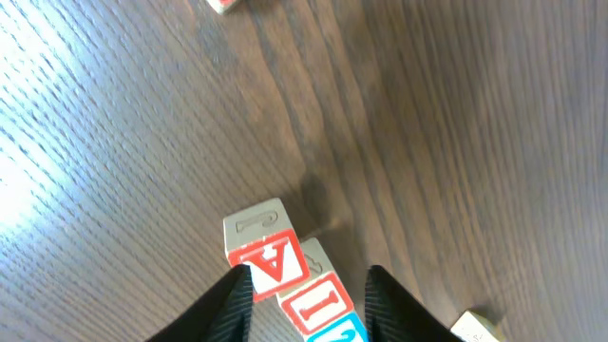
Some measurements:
Operator: How much space is there between your fingertips and the block at (260, 240)?
A) 3.9 cm B) 1.9 cm C) 2.7 cm D) 5.6 cm
Robot: A) 3.9 cm
